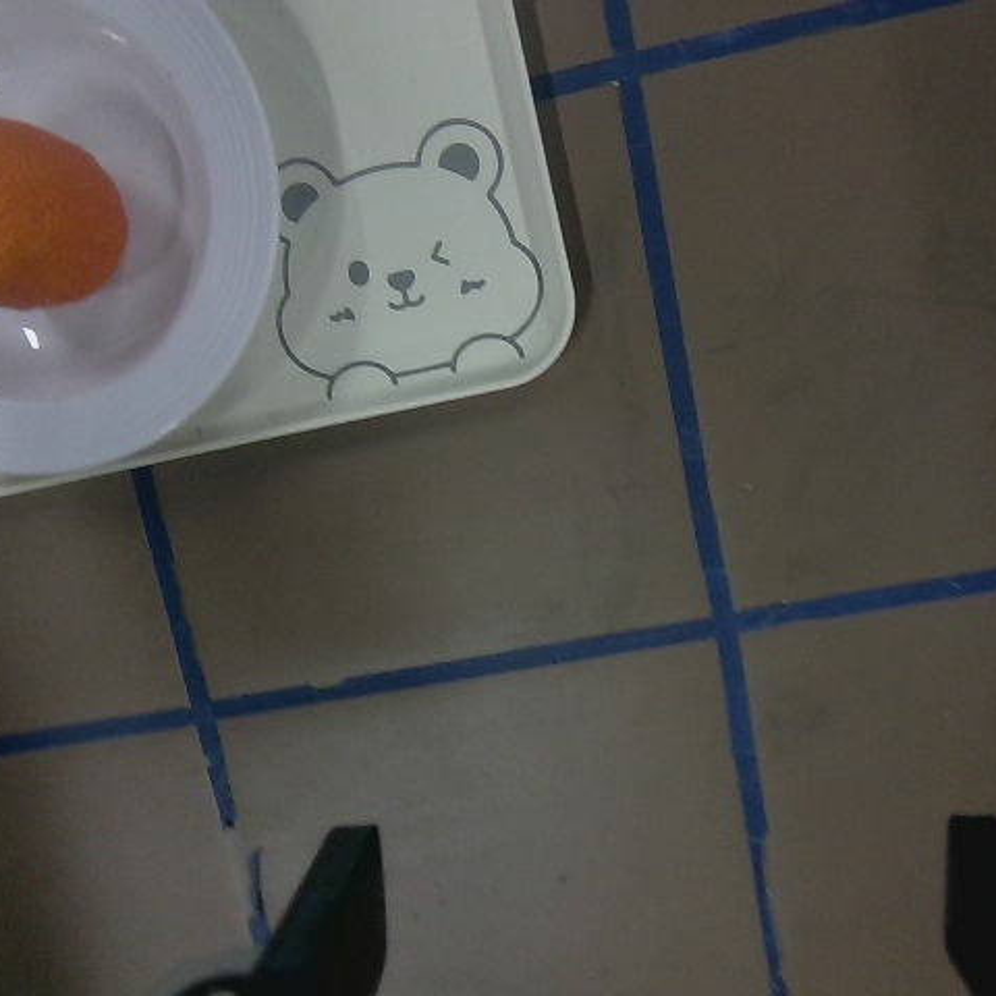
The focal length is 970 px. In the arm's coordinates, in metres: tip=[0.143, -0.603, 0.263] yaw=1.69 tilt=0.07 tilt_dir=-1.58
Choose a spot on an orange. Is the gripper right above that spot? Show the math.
Orange: pixel (23, 218)
Going straight down, the gripper lands at: (660, 567)
Offset right in the image ≈ -0.229 m
Offset up in the image ≈ 0.145 m
Image right, in the arm's axes = (cos(yaw), sin(yaw)) = (cos(1.69), sin(1.69)) = (-0.119, 0.993)
Image up, in the arm's axes = (-sin(yaw), cos(yaw)) = (-0.993, -0.119)
Move = offset right × image right + offset up × image up = -0.229 × (-0.119, 0.993) + 0.145 × (-0.993, -0.119) = (-0.117, -0.245) m
Goal = tip + move = (0.143, -0.603) + (-0.117, -0.245) = (0.026, -0.848) m
Distance to move = √((-0.117)² + (-0.245)²) = 0.272 m
Lined up (within 0.02 m)? 0.272 ≥ 0.02, so no
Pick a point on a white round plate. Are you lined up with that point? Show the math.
White round plate: pixel (69, 389)
Going straight down, the gripper lands at: (660, 567)
Offset right in the image ≈ -0.256 m
Offset up in the image ≈ 0.084 m
Image right, in the arm's axes = (cos(yaw), sin(yaw)) = (cos(1.69), sin(1.69)) = (-0.119, 0.993)
Image up, in the arm's axes = (-sin(yaw), cos(yaw)) = (-0.993, -0.119)
Move = offset right × image right + offset up × image up = -0.256 × (-0.119, 0.993) + 0.084 × (-0.993, -0.119) = (-0.053, -0.264) m
Goal = tip + move = (0.143, -0.603) + (-0.053, -0.264) = (0.090, -0.867) m
Distance to move = √((-0.053)² + (-0.264)²) = 0.269 m
Lined up (within 0.02 m)? 0.269 ≥ 0.02, so no
